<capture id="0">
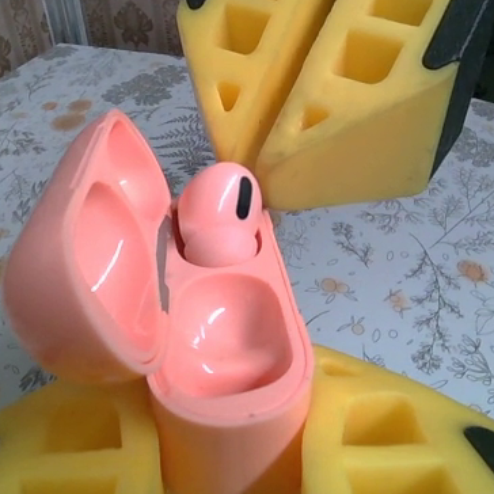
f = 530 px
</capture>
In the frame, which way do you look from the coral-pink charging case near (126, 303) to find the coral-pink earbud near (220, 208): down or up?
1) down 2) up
2)
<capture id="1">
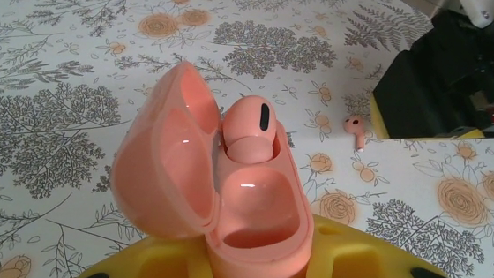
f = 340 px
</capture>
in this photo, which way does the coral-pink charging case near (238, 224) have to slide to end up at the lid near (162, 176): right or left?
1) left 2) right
1)
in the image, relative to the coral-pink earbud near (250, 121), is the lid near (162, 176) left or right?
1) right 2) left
2)
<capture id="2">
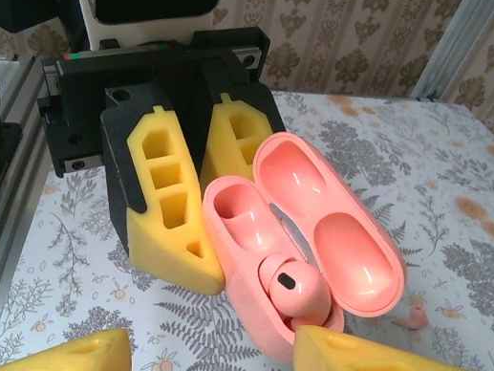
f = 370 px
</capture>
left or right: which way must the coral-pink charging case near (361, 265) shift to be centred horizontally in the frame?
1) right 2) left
2)
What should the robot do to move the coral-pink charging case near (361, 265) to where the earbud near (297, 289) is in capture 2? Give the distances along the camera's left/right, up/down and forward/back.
2 cm left, 0 cm down, 1 cm back
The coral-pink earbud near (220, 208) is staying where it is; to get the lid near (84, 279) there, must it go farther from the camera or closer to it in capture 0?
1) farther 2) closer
1)
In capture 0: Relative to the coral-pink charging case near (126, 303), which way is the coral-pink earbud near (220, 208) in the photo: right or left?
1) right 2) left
1)
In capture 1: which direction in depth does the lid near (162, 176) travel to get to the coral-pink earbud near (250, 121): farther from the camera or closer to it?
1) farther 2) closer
1)
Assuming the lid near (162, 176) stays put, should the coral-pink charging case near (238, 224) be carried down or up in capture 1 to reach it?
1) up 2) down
1)
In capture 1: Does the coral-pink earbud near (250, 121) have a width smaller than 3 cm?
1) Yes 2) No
1)
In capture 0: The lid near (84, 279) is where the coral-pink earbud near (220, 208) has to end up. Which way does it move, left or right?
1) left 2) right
1)
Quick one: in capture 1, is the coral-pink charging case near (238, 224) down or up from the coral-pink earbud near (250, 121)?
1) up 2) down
2)
